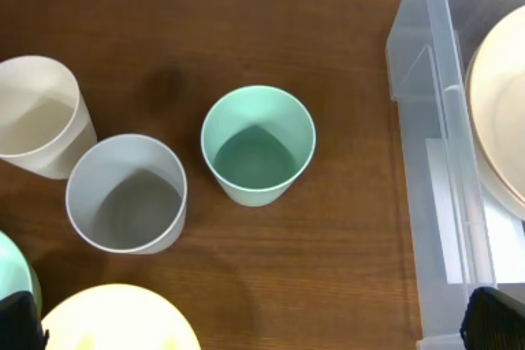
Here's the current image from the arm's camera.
Query: What distance is the green cup located at 259,127 from the robot's fingertips?
Result: Looks like 10.8in.
